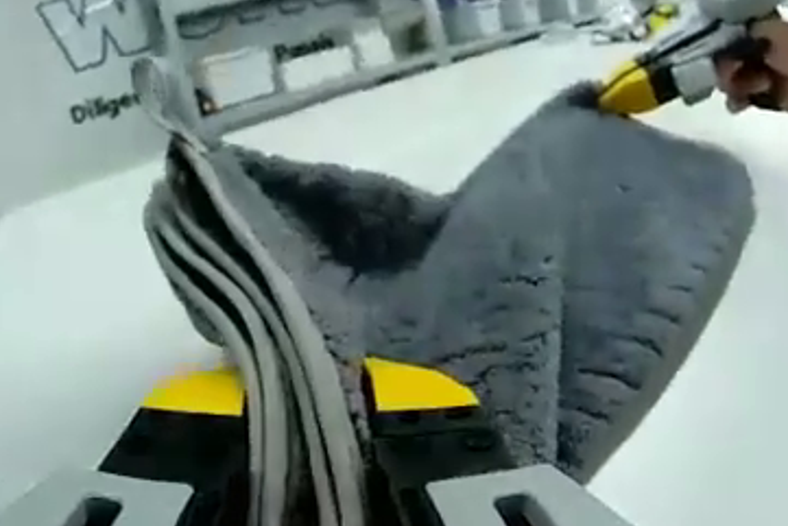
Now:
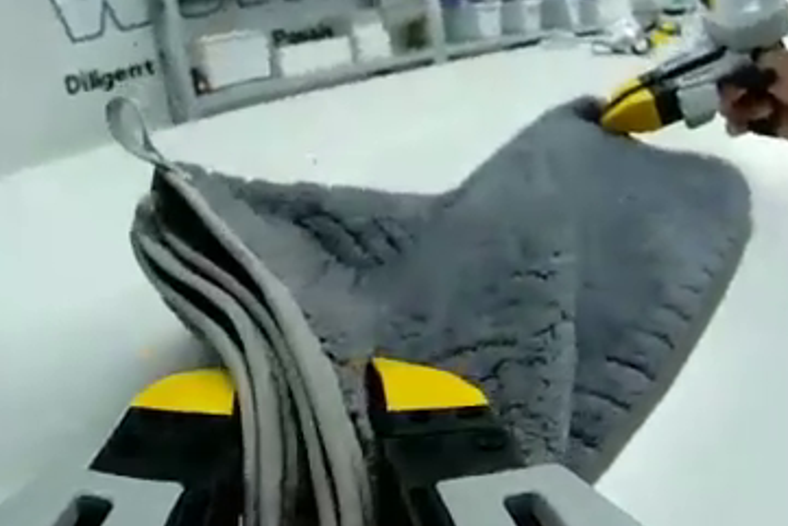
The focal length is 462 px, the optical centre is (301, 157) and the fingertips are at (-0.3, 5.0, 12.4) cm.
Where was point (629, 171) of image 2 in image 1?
[624, 159]
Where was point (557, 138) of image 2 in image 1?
[551, 134]
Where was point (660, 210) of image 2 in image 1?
[655, 199]
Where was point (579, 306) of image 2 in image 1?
[566, 313]
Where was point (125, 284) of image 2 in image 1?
[137, 309]
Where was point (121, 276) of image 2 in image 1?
[133, 300]
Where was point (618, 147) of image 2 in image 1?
[615, 132]
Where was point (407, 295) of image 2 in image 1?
[398, 299]
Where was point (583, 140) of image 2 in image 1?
[578, 131]
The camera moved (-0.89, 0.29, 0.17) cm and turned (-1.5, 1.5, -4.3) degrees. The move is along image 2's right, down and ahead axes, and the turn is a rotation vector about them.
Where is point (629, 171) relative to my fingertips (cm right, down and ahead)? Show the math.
Match in image 1: (624, 159)
Lens distortion: too large to triangulate
Depth by eye ~ 21.4 cm
Right of the camera ~ 18.7 cm
Down from the camera ~ 0.8 cm
Offset = (right, down, depth) - fingertips = (18.7, 0.8, 21.4) - (-0.3, 5.0, 12.4) = (19.0, -4.2, 9.0) cm
Is that point where the fingertips would close? no
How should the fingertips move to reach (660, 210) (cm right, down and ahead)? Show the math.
Match in image 1: (655, 199)
Lens distortion: too large to triangulate
Depth by eye ~ 17.8 cm
Right of the camera ~ 17.9 cm
Down from the camera ~ 2.7 cm
Offset = (right, down, depth) - fingertips = (17.9, 2.7, 17.8) - (-0.3, 5.0, 12.4) = (18.2, -2.3, 5.4) cm
Is that point where the fingertips would close? no
